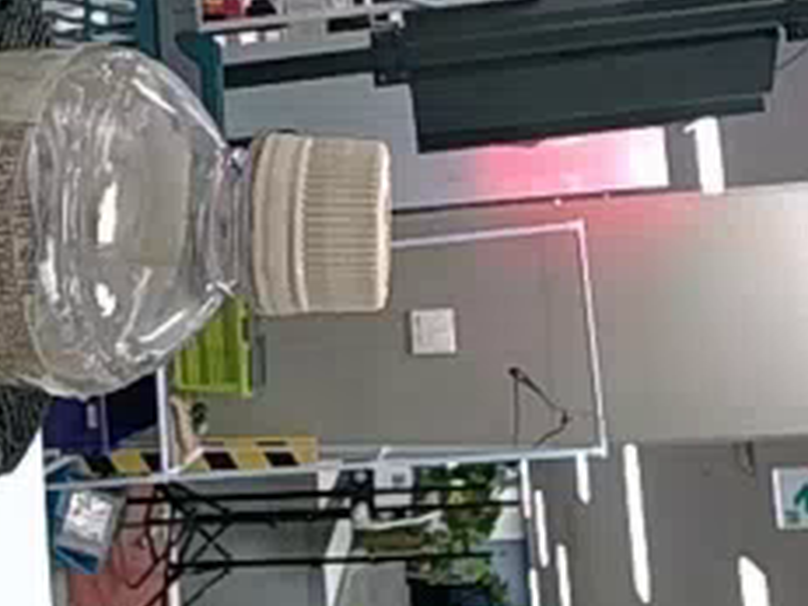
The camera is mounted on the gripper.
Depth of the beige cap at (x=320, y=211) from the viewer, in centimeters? 13.4 cm
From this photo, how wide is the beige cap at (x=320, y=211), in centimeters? 2.4 cm
